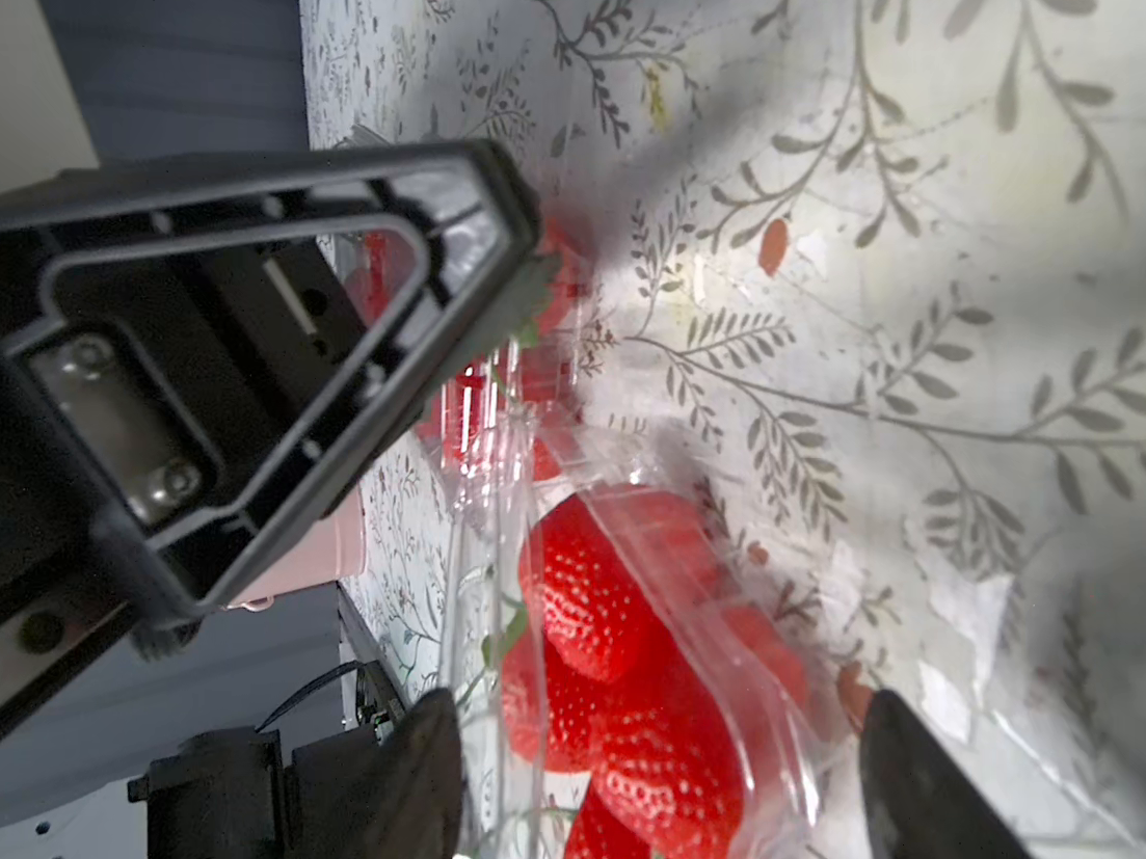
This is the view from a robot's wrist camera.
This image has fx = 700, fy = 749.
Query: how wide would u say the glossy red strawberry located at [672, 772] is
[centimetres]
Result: 2.6
